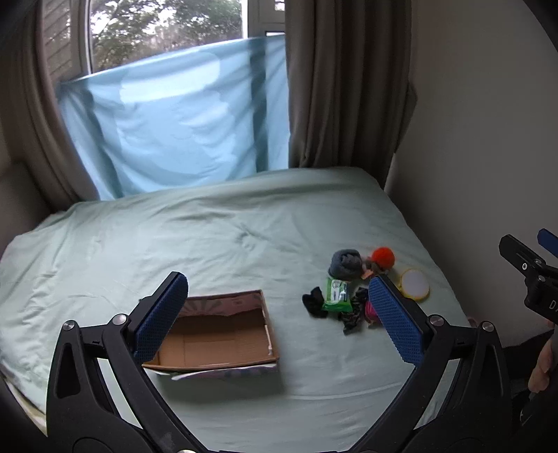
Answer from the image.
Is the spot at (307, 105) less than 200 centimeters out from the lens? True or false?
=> True
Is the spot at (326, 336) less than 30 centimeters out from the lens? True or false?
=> False
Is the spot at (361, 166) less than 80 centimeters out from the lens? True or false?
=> False
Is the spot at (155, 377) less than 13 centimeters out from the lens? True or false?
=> False
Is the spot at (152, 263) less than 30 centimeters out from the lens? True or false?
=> False
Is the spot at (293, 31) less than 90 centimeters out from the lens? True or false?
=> True
